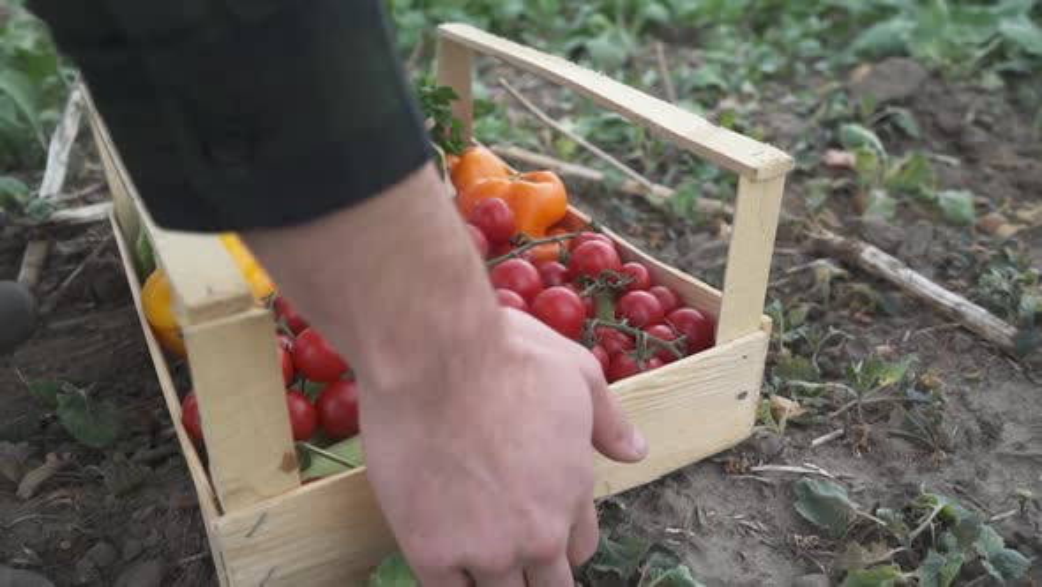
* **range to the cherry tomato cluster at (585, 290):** 35.4 inches.
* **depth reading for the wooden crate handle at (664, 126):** 31.6 inches.
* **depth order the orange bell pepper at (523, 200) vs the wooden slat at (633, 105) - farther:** The orange bell pepper.
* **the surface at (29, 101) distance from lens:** 48.1 inches.
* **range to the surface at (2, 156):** 48.3 inches.
